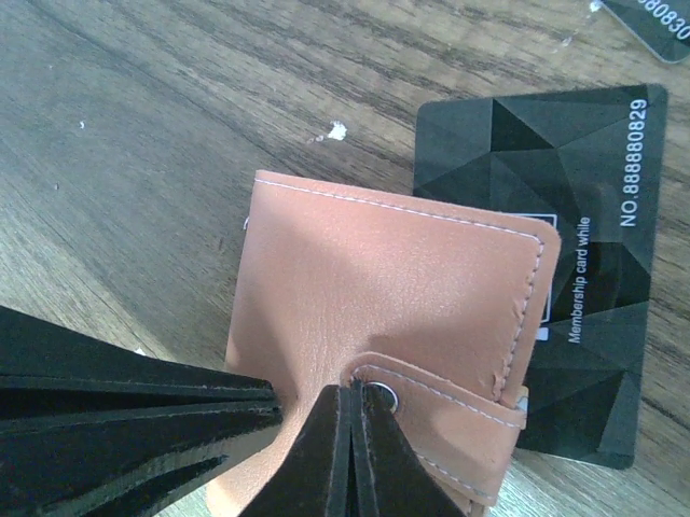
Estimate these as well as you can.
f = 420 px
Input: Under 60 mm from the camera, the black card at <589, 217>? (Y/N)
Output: N
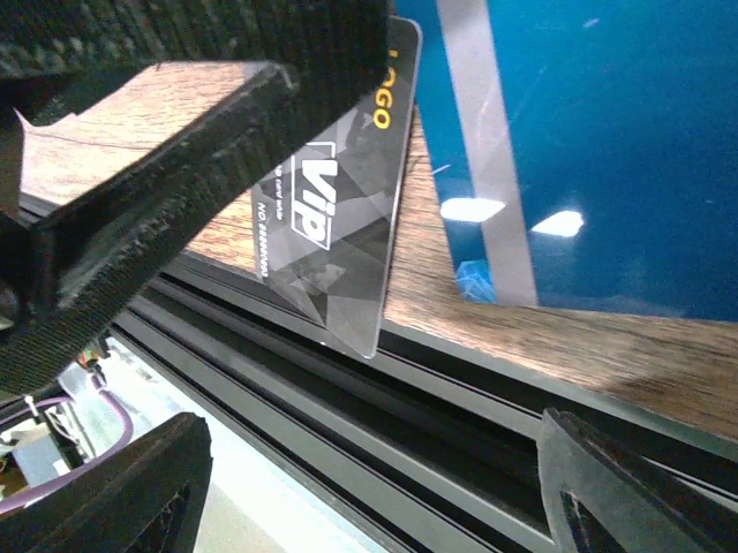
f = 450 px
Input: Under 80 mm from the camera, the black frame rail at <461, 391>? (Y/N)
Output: N
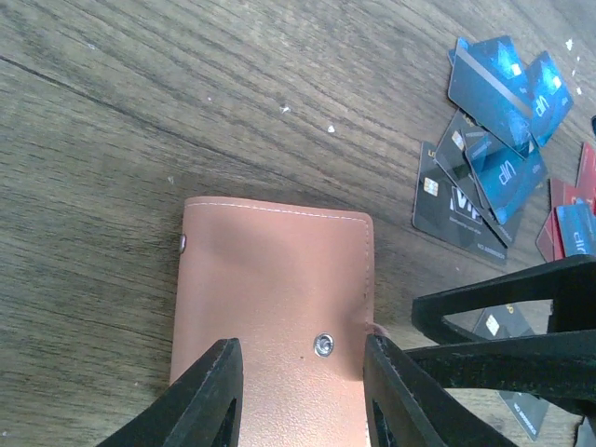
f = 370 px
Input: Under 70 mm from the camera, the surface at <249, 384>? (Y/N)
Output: N
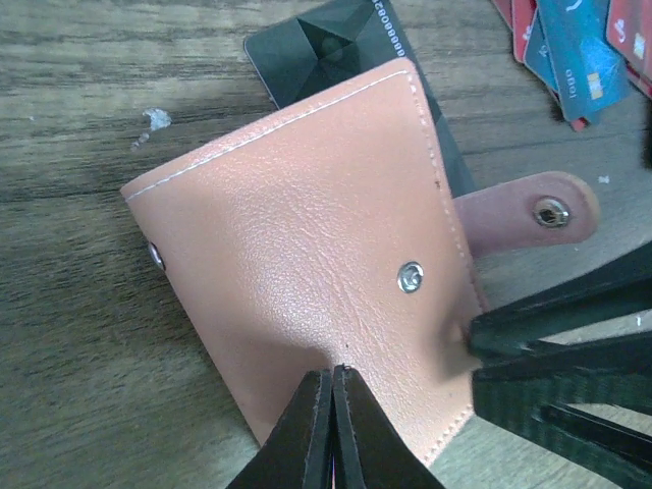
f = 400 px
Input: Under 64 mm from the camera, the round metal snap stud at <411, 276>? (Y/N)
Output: N
